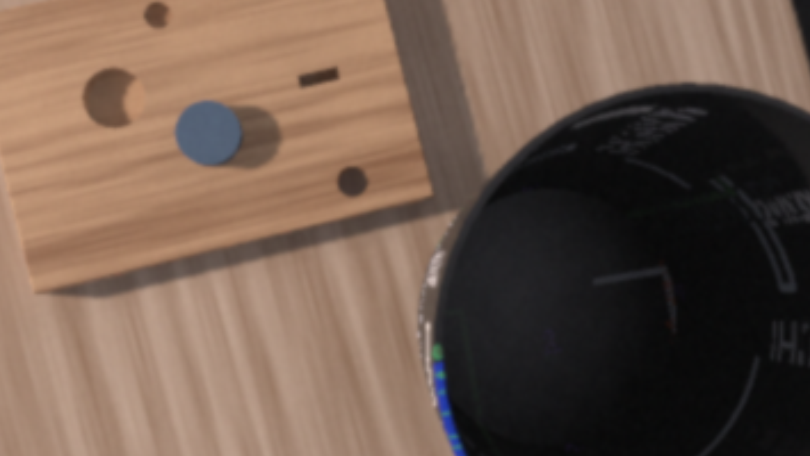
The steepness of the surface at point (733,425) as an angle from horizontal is 88°.
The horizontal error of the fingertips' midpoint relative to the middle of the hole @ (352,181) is 7.4 cm.
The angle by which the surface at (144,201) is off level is 0°.
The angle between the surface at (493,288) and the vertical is 90°.
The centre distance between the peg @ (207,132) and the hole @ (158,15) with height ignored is 4.0 cm.
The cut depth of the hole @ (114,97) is 0.6 cm.
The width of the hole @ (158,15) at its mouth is 0.8 cm.
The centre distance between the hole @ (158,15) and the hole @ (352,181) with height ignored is 7.7 cm.
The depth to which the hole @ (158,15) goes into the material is 0.3 cm.
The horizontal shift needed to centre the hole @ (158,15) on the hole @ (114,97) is 2.8 cm.
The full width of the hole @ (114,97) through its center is 1.8 cm.
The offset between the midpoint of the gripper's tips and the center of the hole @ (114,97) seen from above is 12.9 cm.
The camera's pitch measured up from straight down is 4°.
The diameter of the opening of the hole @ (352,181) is 1.0 cm.
